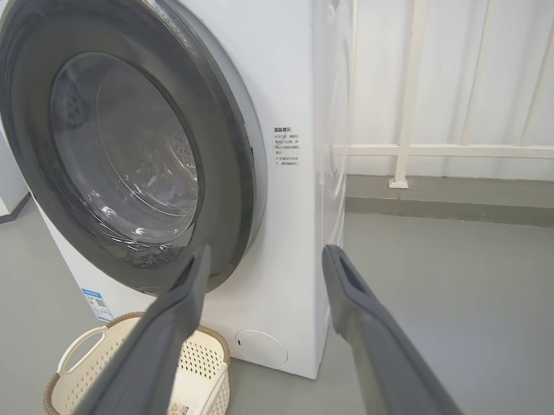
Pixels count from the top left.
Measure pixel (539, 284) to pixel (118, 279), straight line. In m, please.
They're about 0.955m apart.
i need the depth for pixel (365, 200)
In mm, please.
I'd estimate 1016mm.
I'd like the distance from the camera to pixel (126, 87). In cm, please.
38.0cm or so.
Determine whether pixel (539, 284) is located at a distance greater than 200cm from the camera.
no
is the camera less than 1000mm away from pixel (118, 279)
yes
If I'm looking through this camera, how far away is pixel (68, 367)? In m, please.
Maybe 0.453m.
